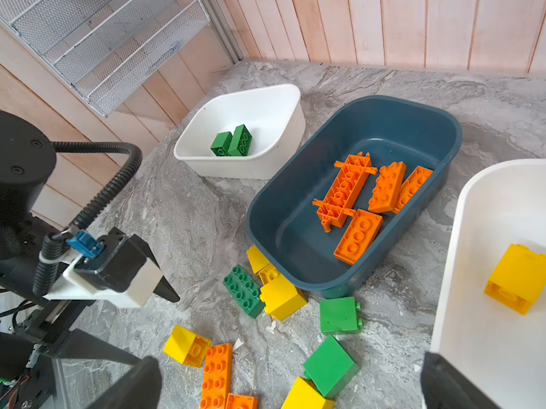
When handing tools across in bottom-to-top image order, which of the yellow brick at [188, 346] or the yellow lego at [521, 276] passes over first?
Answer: The yellow brick
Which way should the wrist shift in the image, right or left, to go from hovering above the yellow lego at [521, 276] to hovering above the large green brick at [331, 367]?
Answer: Left
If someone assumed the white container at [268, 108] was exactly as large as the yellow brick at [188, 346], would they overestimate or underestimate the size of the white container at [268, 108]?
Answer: Underestimate
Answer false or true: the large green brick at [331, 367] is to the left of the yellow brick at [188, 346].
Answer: False
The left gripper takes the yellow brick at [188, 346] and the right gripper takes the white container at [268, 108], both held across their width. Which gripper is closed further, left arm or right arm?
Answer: Left arm
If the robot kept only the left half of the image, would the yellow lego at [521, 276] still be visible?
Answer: No
